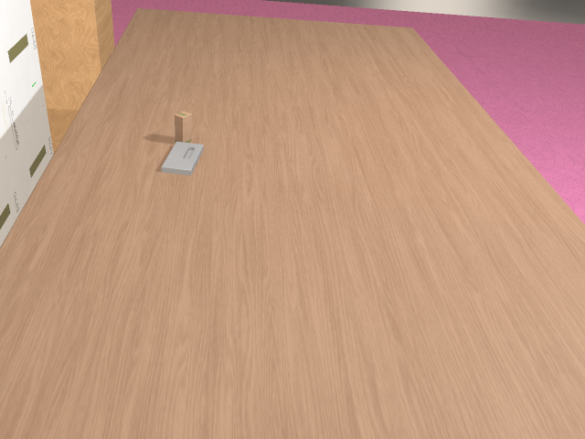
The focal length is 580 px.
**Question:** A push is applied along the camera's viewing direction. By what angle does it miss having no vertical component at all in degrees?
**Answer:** 33

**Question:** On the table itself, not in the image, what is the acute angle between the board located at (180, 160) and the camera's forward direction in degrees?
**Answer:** 2

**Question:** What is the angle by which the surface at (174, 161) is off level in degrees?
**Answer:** 0

